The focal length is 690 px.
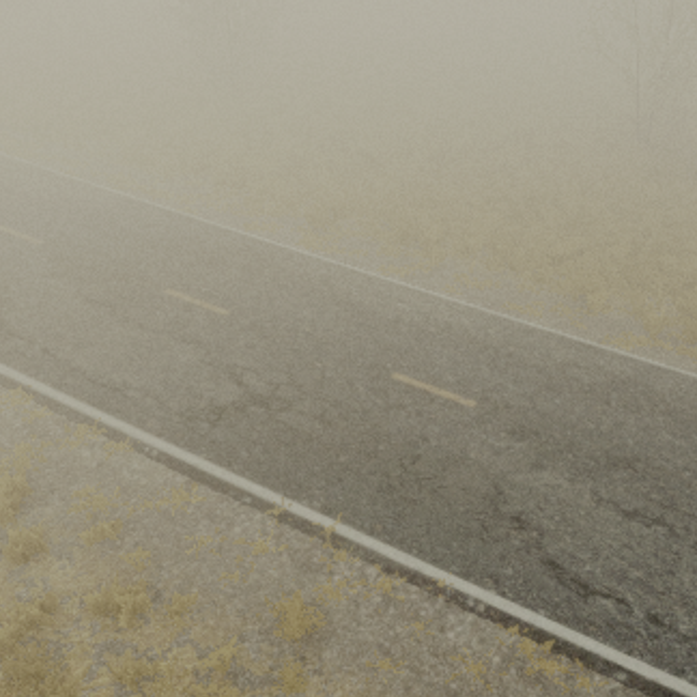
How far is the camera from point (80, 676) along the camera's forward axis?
849 cm

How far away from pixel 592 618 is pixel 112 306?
11.6 metres

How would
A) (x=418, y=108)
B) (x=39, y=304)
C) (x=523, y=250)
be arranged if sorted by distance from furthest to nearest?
(x=418, y=108) → (x=523, y=250) → (x=39, y=304)

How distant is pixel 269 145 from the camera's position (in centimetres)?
2571

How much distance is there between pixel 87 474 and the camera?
11.5 meters

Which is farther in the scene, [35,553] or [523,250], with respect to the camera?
[523,250]

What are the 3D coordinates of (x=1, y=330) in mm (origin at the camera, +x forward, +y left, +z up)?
(14950, 6515, 282)

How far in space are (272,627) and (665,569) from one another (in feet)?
17.7

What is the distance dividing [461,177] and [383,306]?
988cm

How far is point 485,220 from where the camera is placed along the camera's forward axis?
65.4 feet

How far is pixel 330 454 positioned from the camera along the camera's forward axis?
1131cm

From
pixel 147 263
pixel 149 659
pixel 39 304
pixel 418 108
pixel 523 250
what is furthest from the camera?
pixel 418 108

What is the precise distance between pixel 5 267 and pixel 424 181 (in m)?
12.3

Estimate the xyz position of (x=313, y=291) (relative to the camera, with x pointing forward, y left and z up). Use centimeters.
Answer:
(1620, 66, 126)

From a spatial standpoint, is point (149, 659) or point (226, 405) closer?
point (149, 659)

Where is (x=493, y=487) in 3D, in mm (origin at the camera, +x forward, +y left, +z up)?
(10434, -2308, -2178)

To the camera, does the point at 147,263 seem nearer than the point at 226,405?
No

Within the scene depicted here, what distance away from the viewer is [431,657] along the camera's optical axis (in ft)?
27.1

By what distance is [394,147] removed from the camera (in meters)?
26.8

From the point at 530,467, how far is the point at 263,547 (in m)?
4.28

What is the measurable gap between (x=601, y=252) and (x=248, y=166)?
1191 cm
